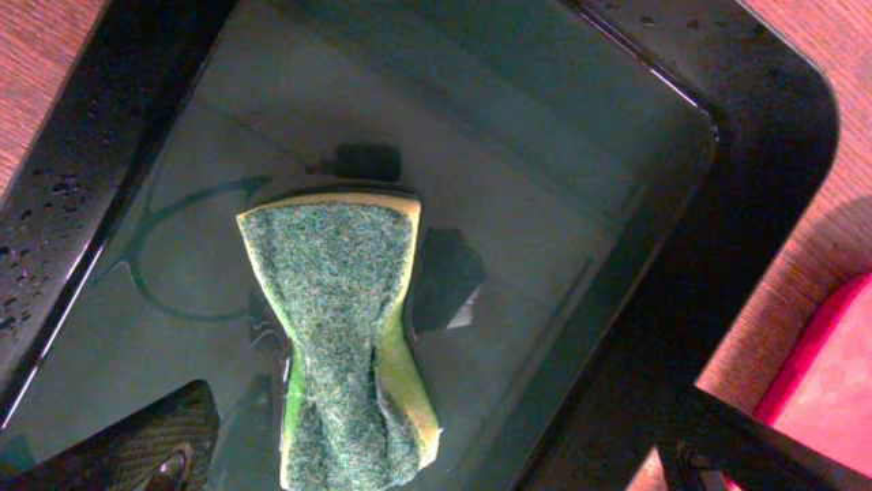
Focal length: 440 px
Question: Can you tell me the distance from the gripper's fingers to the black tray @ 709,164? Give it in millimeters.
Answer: 147 millimeters

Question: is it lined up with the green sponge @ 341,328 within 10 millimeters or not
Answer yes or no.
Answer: no

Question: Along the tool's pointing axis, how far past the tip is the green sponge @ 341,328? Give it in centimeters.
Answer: 3 centimeters

